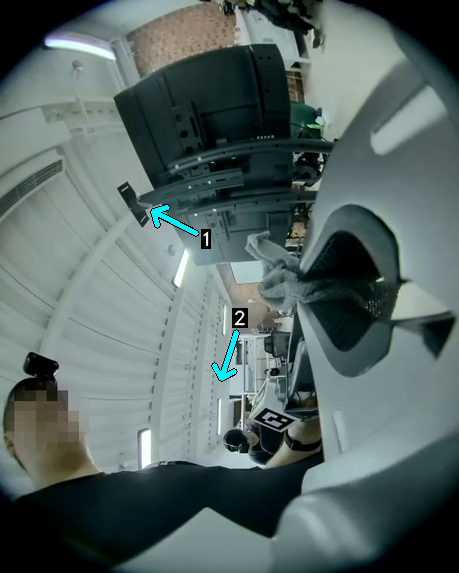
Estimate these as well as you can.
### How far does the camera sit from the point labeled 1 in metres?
2.09 meters

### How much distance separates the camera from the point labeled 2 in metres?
4.24 meters

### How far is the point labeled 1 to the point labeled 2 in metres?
5.19 meters

